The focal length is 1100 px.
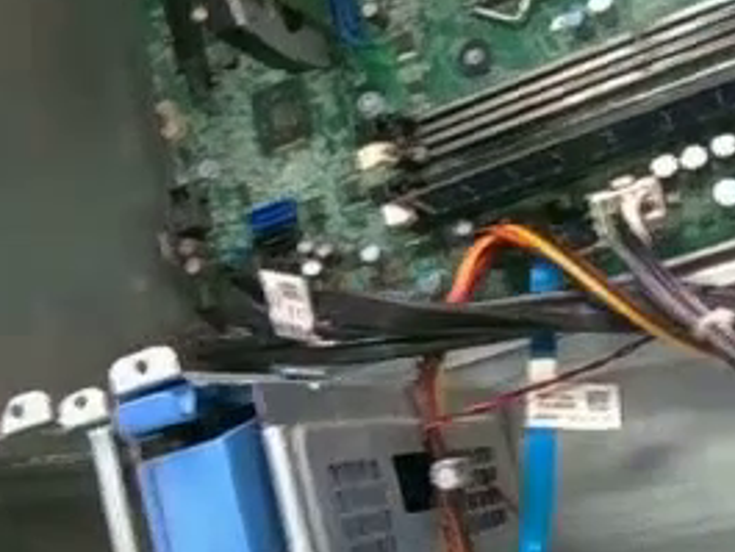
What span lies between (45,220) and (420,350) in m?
0.121

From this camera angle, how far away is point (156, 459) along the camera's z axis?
0.767 ft

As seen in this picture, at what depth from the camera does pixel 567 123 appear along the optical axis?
339mm

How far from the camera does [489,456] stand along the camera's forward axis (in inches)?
12.76

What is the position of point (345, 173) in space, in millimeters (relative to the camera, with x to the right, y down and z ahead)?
(-7, -33, 382)

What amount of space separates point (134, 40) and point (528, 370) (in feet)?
0.682

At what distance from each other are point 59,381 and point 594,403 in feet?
0.499

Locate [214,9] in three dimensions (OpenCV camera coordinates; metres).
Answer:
(-0.042, -0.073, 0.328)

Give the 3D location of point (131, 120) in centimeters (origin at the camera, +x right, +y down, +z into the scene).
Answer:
(-8.1, -5.2, 40.2)

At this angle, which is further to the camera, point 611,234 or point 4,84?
point 4,84

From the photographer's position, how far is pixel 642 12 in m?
0.339

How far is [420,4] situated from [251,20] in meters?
0.070

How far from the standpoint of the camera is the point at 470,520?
0.296m

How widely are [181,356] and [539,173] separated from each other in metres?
0.135

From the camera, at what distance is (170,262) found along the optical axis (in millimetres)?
393

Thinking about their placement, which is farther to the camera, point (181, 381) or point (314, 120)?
point (314, 120)

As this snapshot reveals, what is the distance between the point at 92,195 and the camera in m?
0.368

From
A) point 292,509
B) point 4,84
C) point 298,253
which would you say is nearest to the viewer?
point 292,509

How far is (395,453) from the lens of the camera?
280mm

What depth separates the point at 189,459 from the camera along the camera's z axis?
0.230 meters

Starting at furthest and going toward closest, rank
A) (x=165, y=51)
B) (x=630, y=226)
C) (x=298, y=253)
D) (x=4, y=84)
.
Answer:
(x=165, y=51) > (x=298, y=253) > (x=4, y=84) > (x=630, y=226)

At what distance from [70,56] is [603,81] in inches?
6.82
